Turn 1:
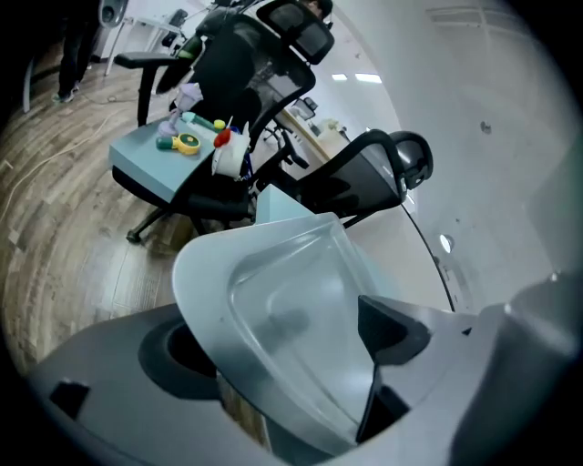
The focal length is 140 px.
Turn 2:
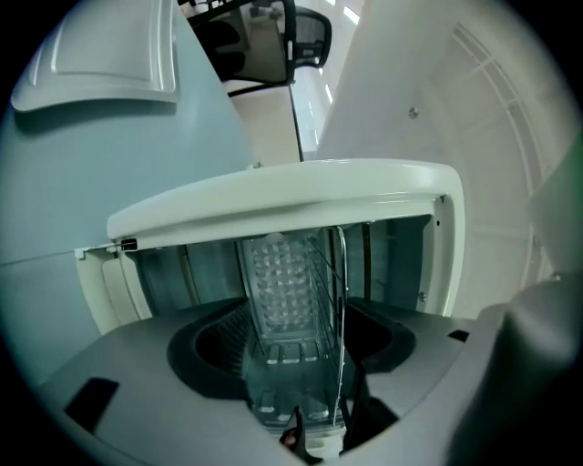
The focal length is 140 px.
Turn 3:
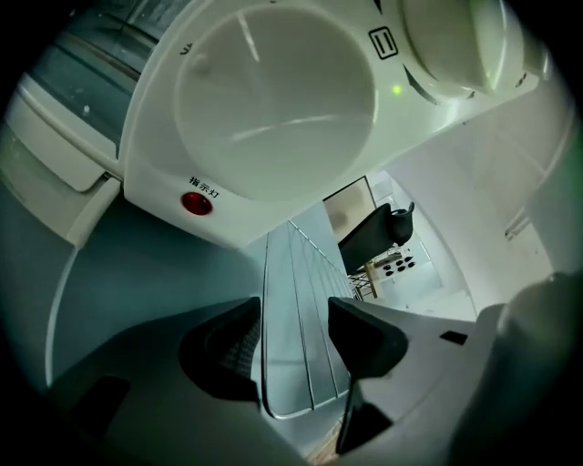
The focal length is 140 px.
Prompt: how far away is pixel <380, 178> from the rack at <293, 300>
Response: 479.6 cm

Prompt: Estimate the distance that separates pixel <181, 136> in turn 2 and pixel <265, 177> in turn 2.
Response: 23.8 cm

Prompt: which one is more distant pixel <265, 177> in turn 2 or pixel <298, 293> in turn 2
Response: pixel <298, 293> in turn 2

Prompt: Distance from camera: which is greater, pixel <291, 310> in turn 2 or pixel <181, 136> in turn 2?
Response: pixel <291, 310> in turn 2

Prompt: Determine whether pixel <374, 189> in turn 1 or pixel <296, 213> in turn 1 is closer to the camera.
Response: pixel <296, 213> in turn 1

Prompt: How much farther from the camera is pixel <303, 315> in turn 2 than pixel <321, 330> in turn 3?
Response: 16.4 cm

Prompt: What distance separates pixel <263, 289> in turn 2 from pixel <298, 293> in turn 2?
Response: 8.5 cm

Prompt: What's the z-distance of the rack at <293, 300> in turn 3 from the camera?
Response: 14.4 cm

